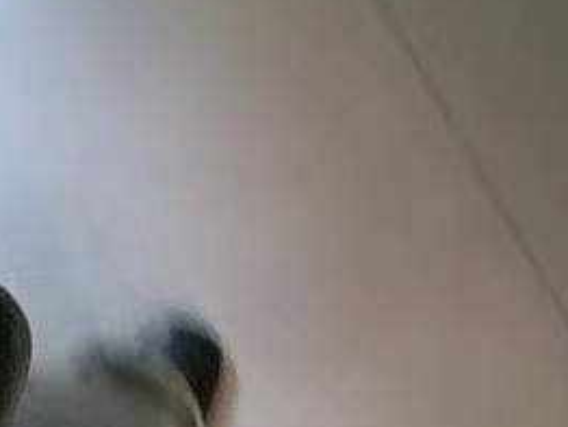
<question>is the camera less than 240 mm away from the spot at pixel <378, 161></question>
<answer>No.</answer>
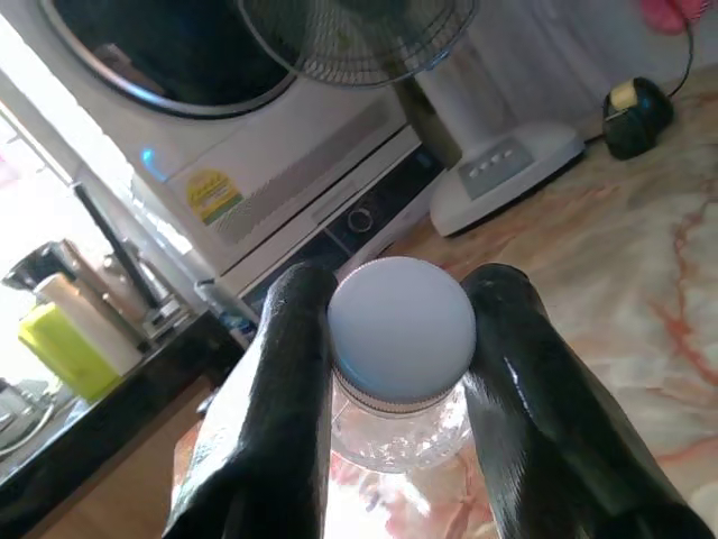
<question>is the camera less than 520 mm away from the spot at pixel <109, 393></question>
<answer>No.</answer>
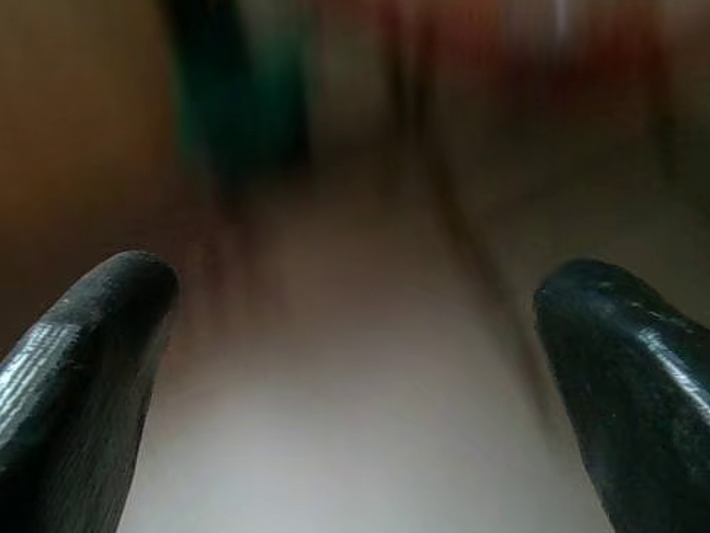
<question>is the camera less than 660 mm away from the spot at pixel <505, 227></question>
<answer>No.</answer>
